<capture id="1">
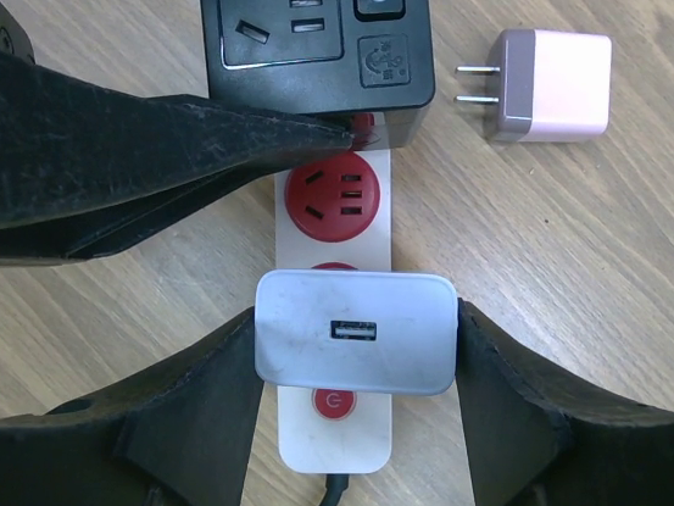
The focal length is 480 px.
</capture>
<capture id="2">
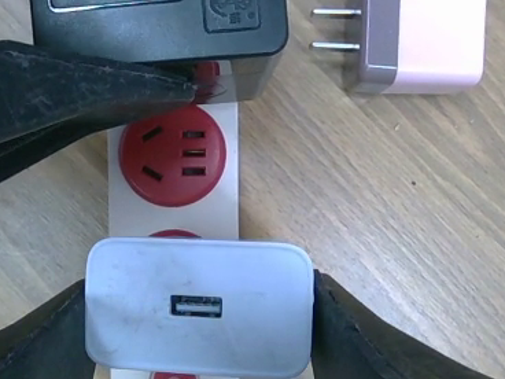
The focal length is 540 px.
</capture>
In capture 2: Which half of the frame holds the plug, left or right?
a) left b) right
b)
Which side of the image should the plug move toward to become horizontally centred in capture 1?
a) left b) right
a)
